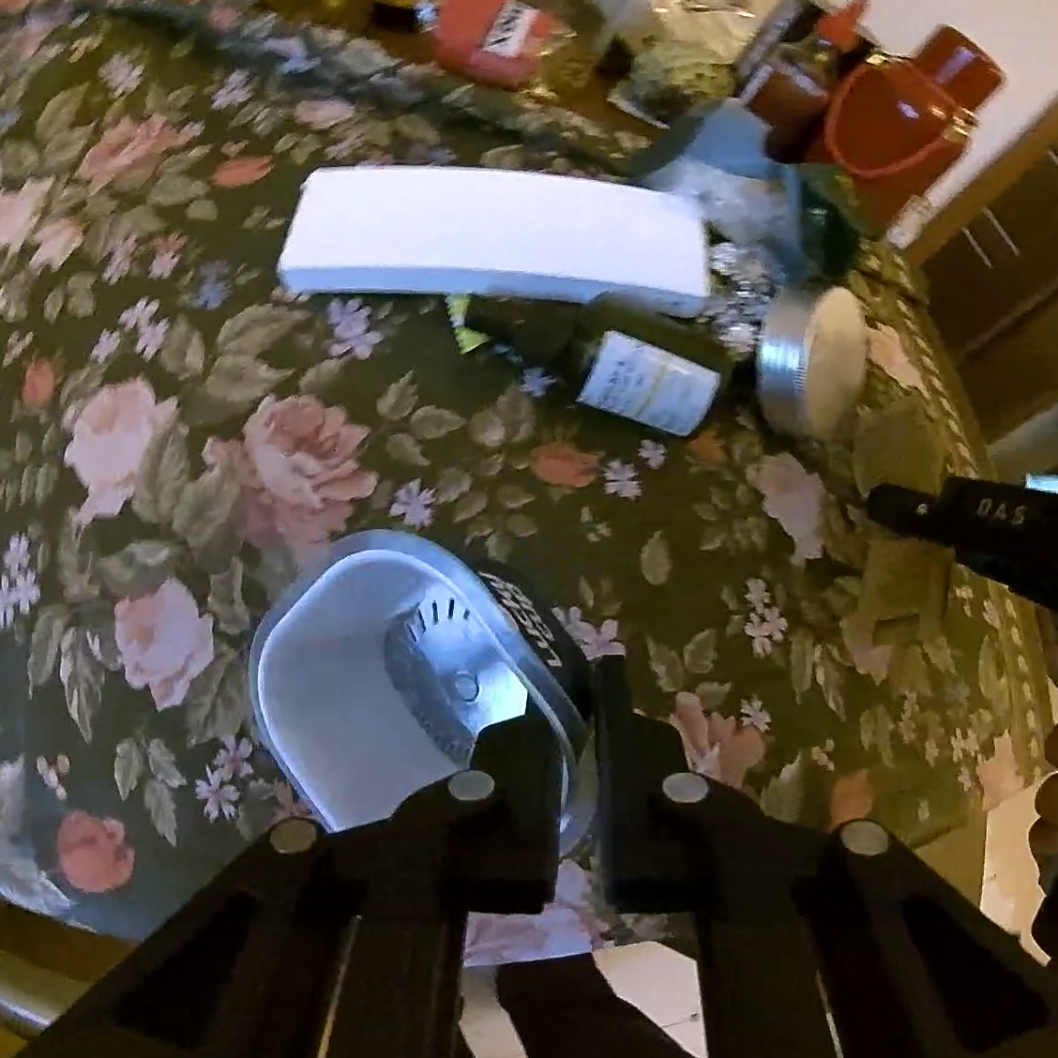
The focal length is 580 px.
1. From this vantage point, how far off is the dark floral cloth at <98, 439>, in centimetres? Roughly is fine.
13cm.
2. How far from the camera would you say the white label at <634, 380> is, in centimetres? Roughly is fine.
18cm.
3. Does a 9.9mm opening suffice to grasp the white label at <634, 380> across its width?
No.
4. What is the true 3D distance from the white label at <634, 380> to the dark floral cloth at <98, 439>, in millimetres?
176mm.
